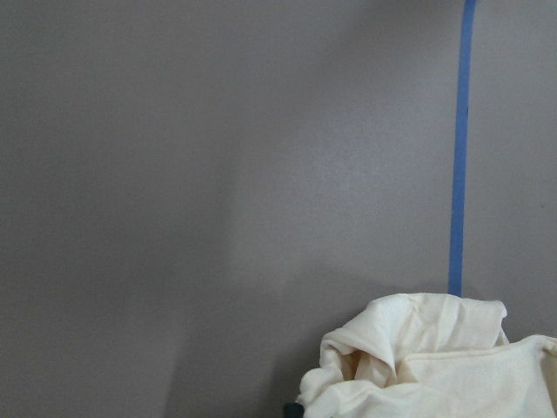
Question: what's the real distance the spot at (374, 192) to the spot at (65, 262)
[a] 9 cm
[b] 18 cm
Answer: [b]

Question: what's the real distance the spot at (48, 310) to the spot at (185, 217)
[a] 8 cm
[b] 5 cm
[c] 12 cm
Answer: [a]

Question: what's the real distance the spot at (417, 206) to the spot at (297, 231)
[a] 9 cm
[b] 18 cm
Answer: [a]

